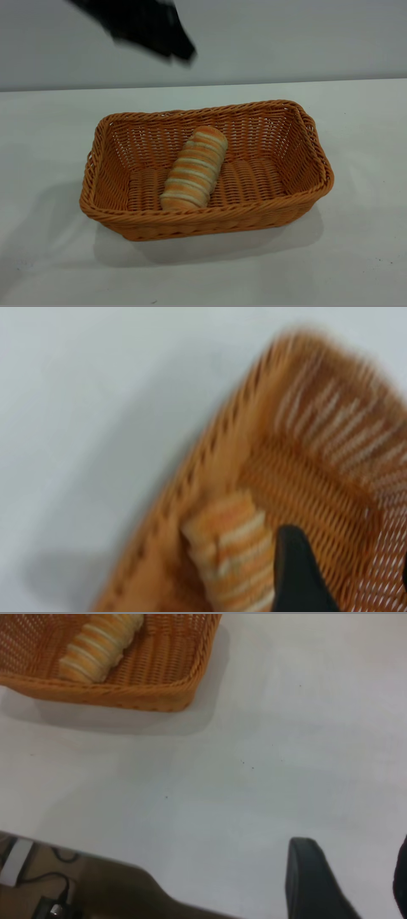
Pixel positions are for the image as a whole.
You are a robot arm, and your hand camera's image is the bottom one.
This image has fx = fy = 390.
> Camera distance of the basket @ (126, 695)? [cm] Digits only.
42.4
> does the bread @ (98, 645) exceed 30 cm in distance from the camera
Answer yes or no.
yes
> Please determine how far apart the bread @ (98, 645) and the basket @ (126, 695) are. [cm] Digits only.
9.7
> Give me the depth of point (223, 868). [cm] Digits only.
41.0
